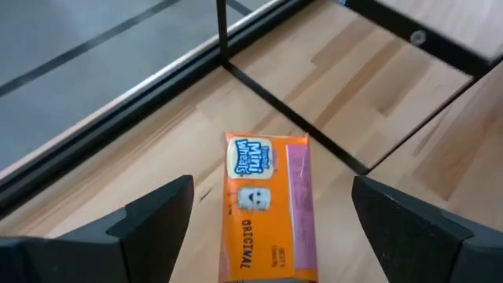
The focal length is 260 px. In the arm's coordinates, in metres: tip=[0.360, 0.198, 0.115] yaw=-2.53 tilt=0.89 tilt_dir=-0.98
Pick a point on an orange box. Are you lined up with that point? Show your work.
Orange box: pixel (268, 251)
Where the gripper would land if it went straight down: (276, 188)
Offset right in the picture ≈ -0.004 m
Offset up in the picture ≈ -0.025 m
Picture right, in the arm's axes = (cos(yaw), sin(yaw)) = (cos(-2.53), sin(-2.53)) = (-0.819, -0.574)
Picture up, in the arm's axes = (-sin(yaw), cos(yaw)) = (0.574, -0.819)
Move = offset right × picture right + offset up × picture up = -0.004 × (-0.819, -0.574) + (-0.025) × (0.574, -0.819) = (-0.011, 0.023) m
Target = tip + move = (0.360, 0.198) + (-0.011, 0.023) = (0.349, 0.221) m
Distance to move = √((-0.011)² + 0.023²) = 0.025 m
Lined up (within 0.02 m)? 0.025 ≥ 0.02, so no
